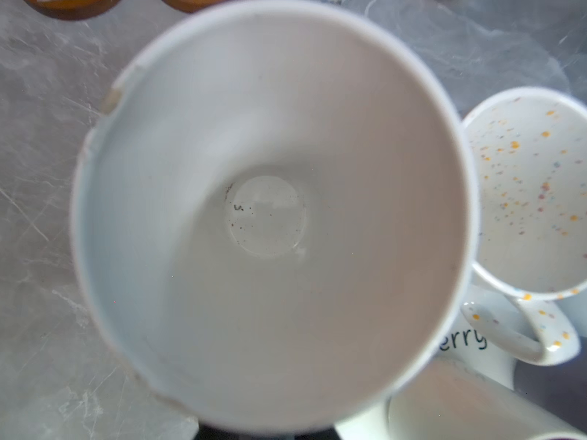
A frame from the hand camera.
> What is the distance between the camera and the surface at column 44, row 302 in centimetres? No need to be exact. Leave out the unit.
17
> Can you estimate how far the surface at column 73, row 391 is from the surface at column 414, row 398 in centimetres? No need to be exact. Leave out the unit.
25
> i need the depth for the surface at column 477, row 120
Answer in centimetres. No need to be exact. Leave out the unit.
13
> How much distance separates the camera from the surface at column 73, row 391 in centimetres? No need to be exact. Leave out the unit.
17
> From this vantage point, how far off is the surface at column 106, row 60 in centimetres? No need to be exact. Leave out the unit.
19
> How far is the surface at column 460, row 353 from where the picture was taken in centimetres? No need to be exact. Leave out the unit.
22
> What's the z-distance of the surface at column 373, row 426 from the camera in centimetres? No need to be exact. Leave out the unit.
20
